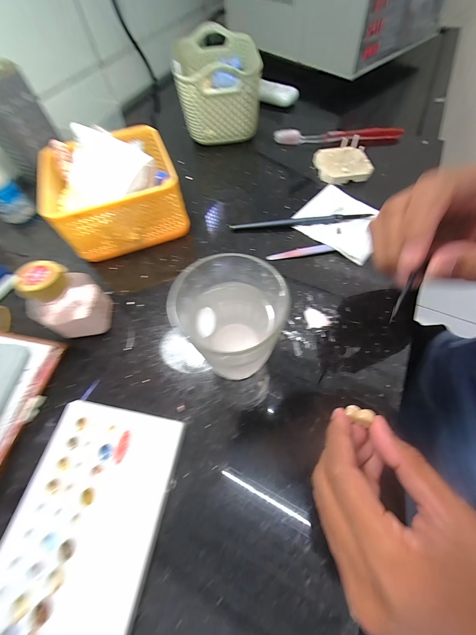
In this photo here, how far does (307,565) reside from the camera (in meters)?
0.151

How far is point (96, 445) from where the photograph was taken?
179 mm

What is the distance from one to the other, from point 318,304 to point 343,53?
61.0 cm

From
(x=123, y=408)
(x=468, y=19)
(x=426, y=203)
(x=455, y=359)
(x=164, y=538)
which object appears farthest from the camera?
(x=468, y=19)

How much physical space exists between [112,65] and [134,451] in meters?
0.671

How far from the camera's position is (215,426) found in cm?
19.2

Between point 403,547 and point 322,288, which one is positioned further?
point 322,288

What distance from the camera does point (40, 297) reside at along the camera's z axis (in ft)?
0.601

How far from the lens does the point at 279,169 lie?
34.4 centimetres

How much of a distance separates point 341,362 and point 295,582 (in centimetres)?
14.9

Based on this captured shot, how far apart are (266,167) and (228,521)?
39.6cm

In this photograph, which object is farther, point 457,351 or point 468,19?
point 468,19

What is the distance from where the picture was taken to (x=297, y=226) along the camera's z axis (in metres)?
0.288

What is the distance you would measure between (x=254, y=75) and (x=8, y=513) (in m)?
0.503

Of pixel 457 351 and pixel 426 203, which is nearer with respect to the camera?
pixel 426 203

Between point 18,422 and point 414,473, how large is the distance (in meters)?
0.280

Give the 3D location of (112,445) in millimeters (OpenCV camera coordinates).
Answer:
(-92, 94, 179)

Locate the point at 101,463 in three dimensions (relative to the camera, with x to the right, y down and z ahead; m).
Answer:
(-0.098, 0.105, 0.173)

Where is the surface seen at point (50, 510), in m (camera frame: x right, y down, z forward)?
(-0.125, 0.128, 0.161)

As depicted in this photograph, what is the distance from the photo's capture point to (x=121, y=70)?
48.5 cm

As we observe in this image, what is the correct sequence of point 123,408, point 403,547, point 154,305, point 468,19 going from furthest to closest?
point 468,19 → point 154,305 → point 123,408 → point 403,547

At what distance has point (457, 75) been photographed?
0.656 meters

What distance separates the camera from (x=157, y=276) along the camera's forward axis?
266 millimetres
